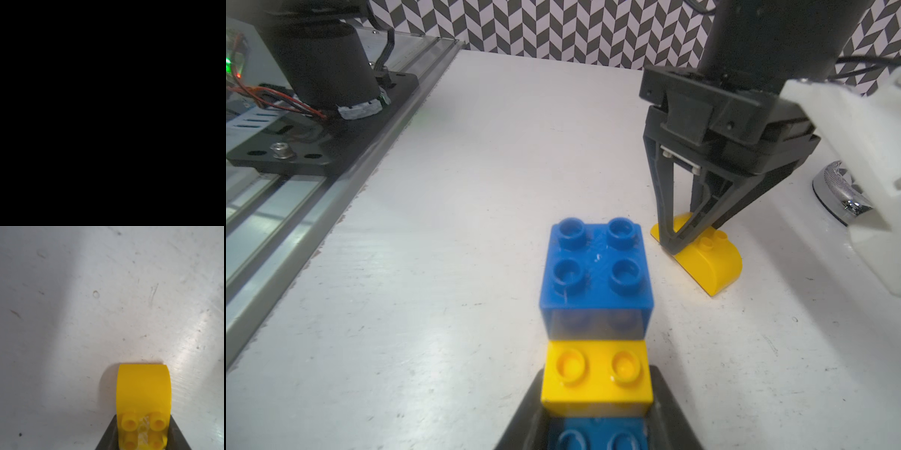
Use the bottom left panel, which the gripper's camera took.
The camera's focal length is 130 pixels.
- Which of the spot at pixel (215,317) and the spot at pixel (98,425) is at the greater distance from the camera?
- the spot at pixel (98,425)
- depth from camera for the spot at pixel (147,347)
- 0.077 m
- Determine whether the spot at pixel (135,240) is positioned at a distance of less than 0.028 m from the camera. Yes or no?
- no
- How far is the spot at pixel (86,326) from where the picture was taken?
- 0.079 m
